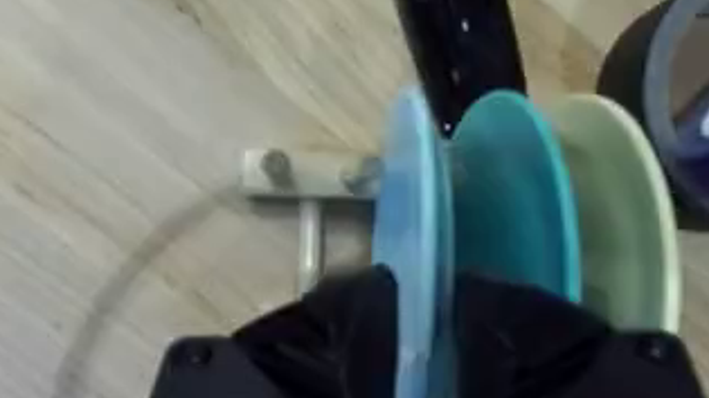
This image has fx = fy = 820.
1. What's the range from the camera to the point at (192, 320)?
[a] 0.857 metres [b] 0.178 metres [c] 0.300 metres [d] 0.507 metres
c
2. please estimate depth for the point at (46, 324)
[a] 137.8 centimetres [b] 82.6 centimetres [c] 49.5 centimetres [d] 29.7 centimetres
d
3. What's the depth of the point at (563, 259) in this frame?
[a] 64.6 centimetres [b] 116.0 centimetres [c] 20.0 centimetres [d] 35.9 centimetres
c
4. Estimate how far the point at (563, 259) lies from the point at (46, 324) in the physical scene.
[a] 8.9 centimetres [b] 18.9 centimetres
b
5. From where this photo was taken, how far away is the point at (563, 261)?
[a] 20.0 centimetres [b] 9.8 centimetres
a
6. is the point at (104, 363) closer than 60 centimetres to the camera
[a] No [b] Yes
b
